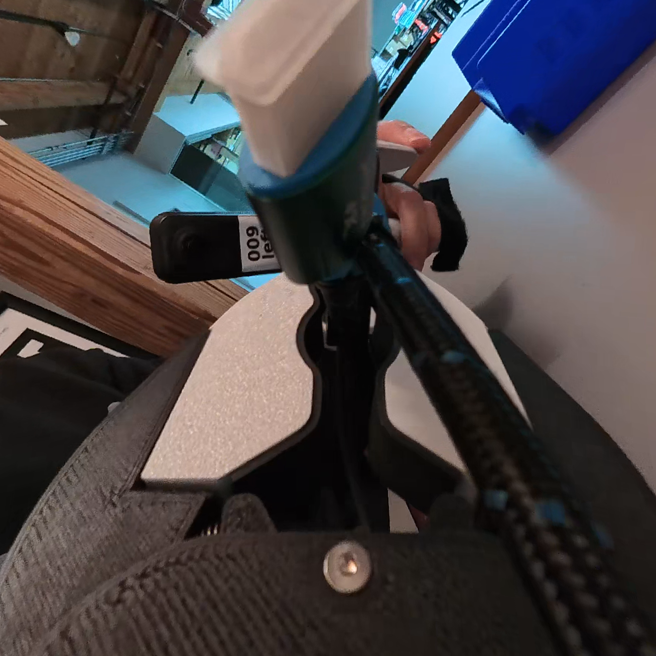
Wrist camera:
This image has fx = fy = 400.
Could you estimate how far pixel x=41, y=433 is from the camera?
about 352 millimeters
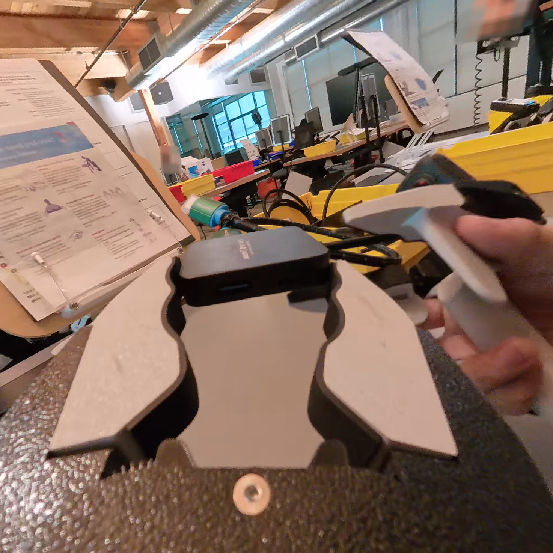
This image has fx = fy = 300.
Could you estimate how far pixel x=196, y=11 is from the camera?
about 4119 millimeters
